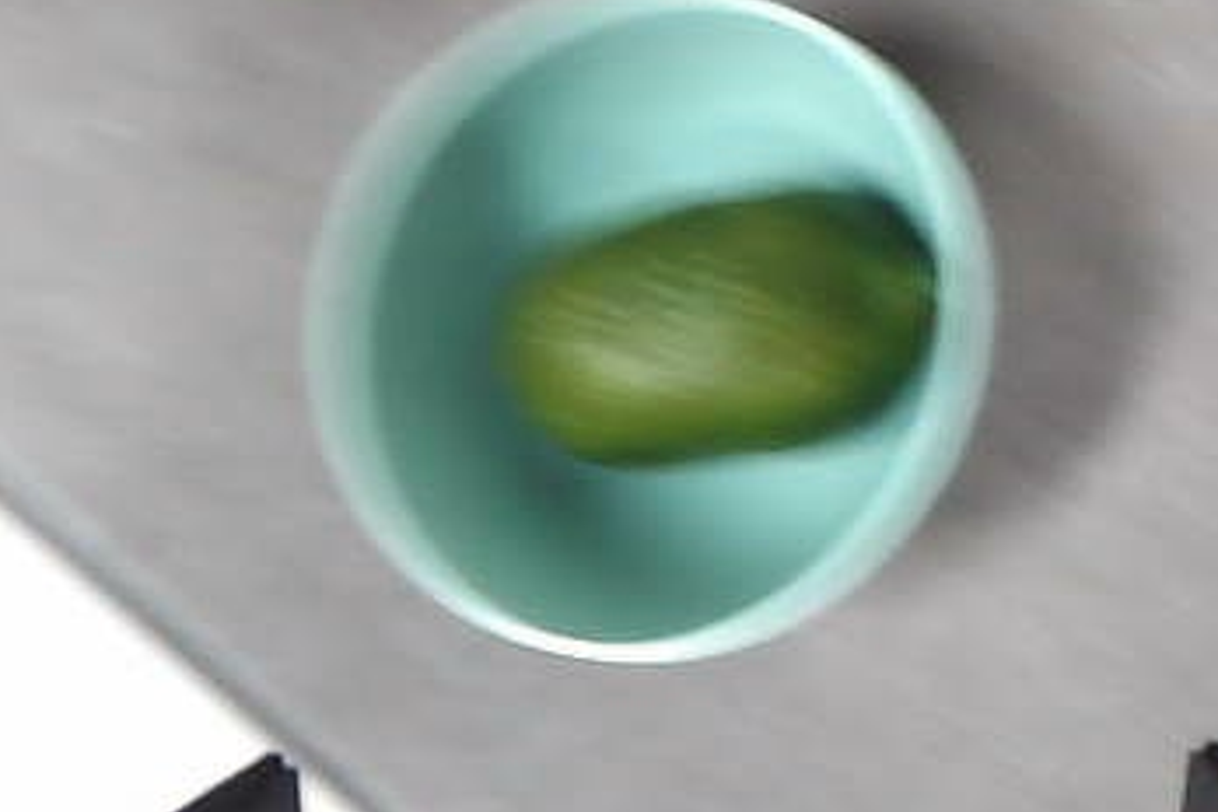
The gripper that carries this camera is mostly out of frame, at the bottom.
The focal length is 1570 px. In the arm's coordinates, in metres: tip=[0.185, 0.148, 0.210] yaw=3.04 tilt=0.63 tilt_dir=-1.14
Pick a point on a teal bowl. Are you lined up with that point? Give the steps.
Teal bowl: at (600, 110)
Going straight down, the gripper lands at: (1079, 738)
Gap right in the image ≈ -0.083 m
Gap up in the image ≈ 0.118 m
Image right, in the arm's axes = (cos(yaw), sin(yaw)) = (cos(3.04), sin(3.04)) = (-0.995, 0.101)
Image up, in the arm's axes = (-sin(yaw), cos(yaw)) = (-0.101, -0.995)
Move = gap right × image right + gap up × image up = -0.083 × (-0.995, 0.101) + 0.118 × (-0.101, -0.995) = (0.071, -0.126) m
Target = tip + move = (0.185, 0.148) + (0.071, -0.126) = (0.256, 0.022) m
Length of the move = √(0.071² + (-0.126)²) = 0.145 m
Lined up (within 0.02 m)? 0.145 ≥ 0.02, so no
